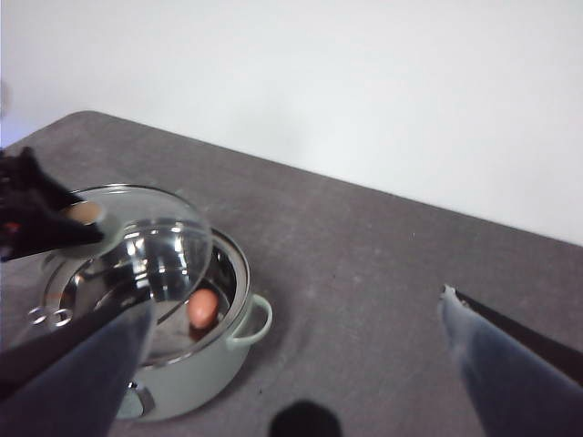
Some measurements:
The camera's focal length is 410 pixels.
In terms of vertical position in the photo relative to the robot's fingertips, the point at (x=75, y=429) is further down.
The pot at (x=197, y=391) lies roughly 38.9 cm from the fingertips.
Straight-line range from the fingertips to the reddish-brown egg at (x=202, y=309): 42.9 cm.
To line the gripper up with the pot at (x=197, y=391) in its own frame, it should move 11.3 cm left and 27.8 cm down.
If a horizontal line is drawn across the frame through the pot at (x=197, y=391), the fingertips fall above it.
